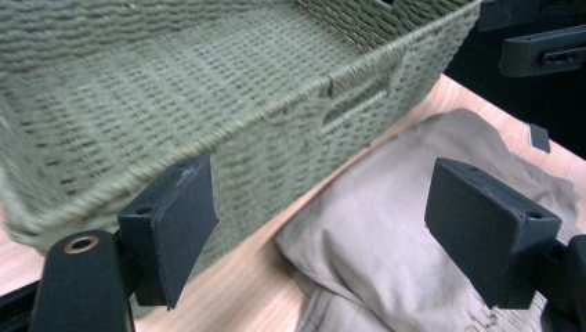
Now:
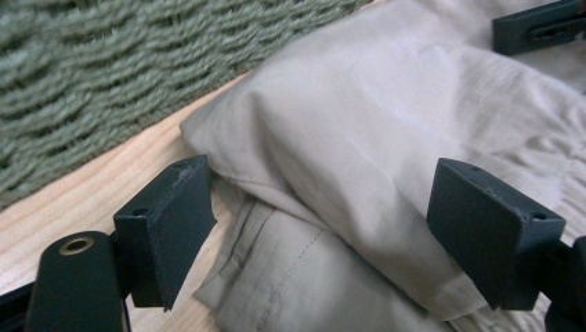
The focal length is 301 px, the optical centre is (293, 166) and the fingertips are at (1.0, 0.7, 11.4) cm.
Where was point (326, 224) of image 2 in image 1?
[365, 303]
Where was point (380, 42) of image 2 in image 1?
[388, 176]
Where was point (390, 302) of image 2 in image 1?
out of view
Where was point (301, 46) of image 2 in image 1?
[342, 187]
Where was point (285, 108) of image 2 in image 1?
[341, 237]
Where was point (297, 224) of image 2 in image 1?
[348, 303]
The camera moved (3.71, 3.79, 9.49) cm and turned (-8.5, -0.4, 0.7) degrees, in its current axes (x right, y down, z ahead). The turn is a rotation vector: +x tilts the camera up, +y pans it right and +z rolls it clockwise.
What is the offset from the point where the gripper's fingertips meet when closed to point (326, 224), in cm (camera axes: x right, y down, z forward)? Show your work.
Same point in image 1: (365, 303)
Lens distortion: small
With the camera's turn undone = (365, 303) rotated by (8.5, 0.4, -0.7) degrees = (365, 251)
Shift in x = 365 - 326 = 39 px
Pixels from centre = 365 - 293 = 72 px
Depth = (focal length * move right - pixels from centre * move ahead) / shift = (301 * 3.71 - 72 * 9.49) / 39 = (1116.71 - 683.28) / 39 = 433.43 / 39 = 11.1 cm
Right of the camera = (x - centre x) * depth / focal length = (326 - 293) * 11.1 / 301 = 1.2 cm
Down from the camera = (y - centre y) * depth / focal length = (224 - 166) * 11.1 / 301 = 2.1 cm
Offset = (right, down, depth) - fingertips = (1.2, 2.1, 11.1) - (1.0, 0.7, 11.4) = (0.2, 1.4, -0.3) cm
Between the fingers? maybe
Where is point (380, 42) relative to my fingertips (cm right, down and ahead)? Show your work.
Same point in image 1: (388, 176)
Lens distortion: small
With the camera's turn undone = (388, 176) rotated by (8.5, 0.4, -0.7) degrees = (391, 130)
Shift in y = 130 - 42 = 88 px
Pixels from centre = 130 - 166 = -36 px
Depth = (focal length * move down - pixels from centre * move ahead) / shift = (301 * 3.79 - (-36) * 9.49) / 88 = (1140.79 - (-341.64)) / 88 = 1482.43 / 88 = 16.8 cm
Right of the camera = (x - centre x) * depth / focal length = (380 - 293) * 16.8 / 301 = 4.9 cm
Down from the camera = (y - centre y) * depth / focal length = (42 - 166) * 16.8 / 301 = -6.9 cm
Offset = (right, down, depth) - fingertips = (4.9, -6.9, 16.8) - (1.0, 0.7, 11.4) = (3.9, -7.6, 5.4) cm
Between the fingers? no
